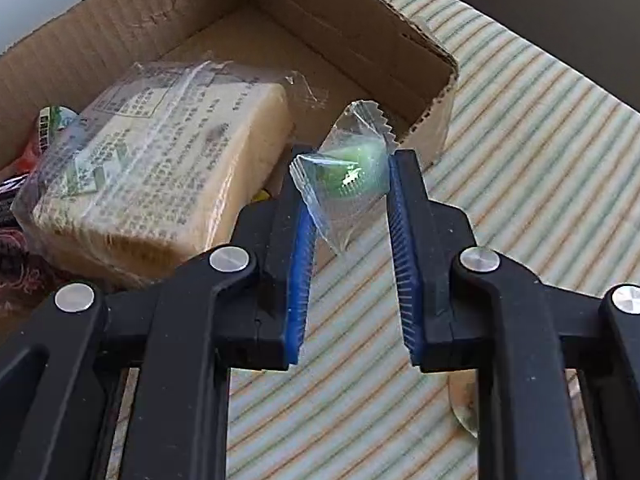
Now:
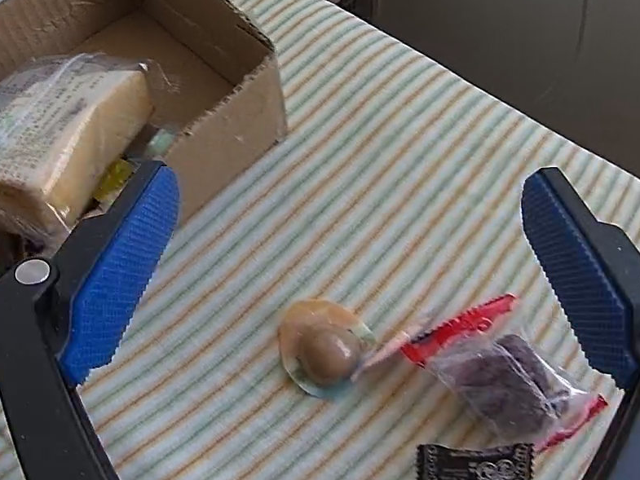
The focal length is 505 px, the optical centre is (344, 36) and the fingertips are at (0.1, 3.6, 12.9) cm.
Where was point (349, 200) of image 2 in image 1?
[517, 228]
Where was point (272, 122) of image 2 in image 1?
[435, 144]
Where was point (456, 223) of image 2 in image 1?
[623, 249]
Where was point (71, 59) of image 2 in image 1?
[194, 69]
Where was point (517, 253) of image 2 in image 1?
out of view
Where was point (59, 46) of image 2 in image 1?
[157, 44]
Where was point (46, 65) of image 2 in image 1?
[160, 75]
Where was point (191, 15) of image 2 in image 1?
[325, 15]
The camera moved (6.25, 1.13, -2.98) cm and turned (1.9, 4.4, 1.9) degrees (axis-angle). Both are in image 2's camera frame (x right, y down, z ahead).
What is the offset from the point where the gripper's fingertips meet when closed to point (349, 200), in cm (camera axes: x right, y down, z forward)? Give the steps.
Match in image 1: (517, 228)
Lens distortion: too large to triangulate
Depth by eye: about 24.0 cm
Right of the camera: about 0.2 cm
Down from the camera: about 8.1 cm
Offset = (right, down, depth) - fingertips = (0.2, 8.1, 24.0) - (0.1, 3.6, 12.9) = (0.1, 4.5, 11.1) cm
Would closing now pinch that exact spot? no
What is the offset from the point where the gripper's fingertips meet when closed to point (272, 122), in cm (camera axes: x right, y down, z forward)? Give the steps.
Match in image 1: (435, 144)
Lens distortion: small
Without the rotation = (435, 144) rotated by (-1.9, -4.4, -1.9) degrees = (400, 158)
Disparity in x = 400 - 272 = 128 px
Pixels from centre = 400 - 344 = 56 px
Depth = (focal length * move right - pixels from centre * move ahead) / disparity = (505 * 6.25 - 56 * (-2.98)) / 128 = (3156.25 - (-166.88)) / 128 = 3323.13 / 128 = 26.0 cm
Right of the camera = (x - centre x) * depth / focal length = (272 - 344) * 26.0 / 505 = -3.7 cm
Down from the camera = (y - centre y) * depth / focal length = (122 - 36) * 26.0 / 505 = 4.4 cm
Offset = (right, down, depth) - fingertips = (-3.7, 4.4, 26.0) - (0.1, 3.6, 12.9) = (-3.8, 0.8, 13.1) cm
Would closing now pinch that exact spot? no
